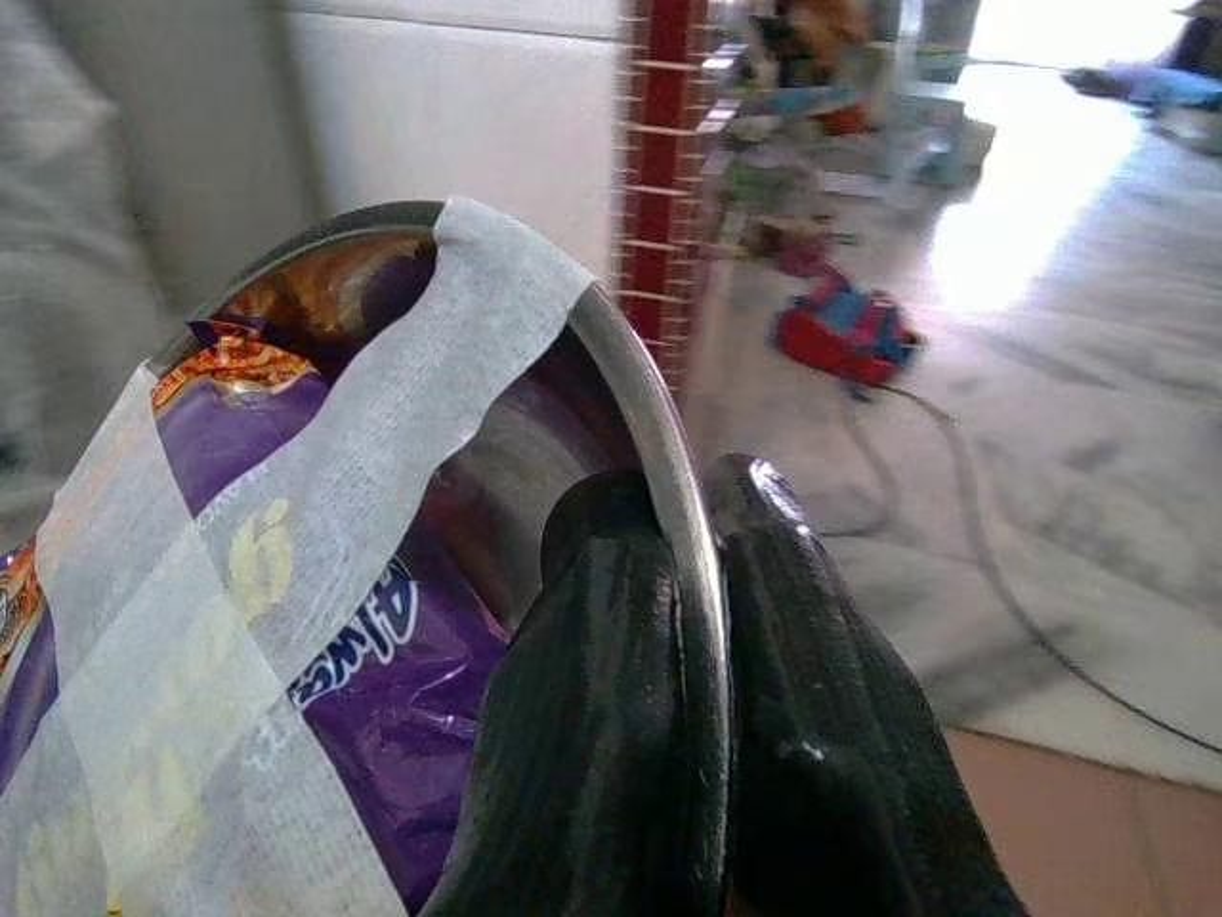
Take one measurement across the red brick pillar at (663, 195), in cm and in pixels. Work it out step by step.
Real span ~ 6.9 cm
Opposite edges: (624, 194), (700, 197)
Span in the image = sqrt((700 - 624)**2 + (197 - 194)**2) = 76 px
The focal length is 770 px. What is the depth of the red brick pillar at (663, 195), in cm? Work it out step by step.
Depth = focal length * real span / span in the image = 770 * 6.9 / 76 = 69.9 cm
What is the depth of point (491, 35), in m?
0.663
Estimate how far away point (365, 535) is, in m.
0.103
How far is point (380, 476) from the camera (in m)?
0.106
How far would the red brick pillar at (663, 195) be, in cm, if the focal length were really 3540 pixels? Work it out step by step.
Depth = focal length * real span / span in the image = 3540 * 6.9 / 76 = 321.4 cm
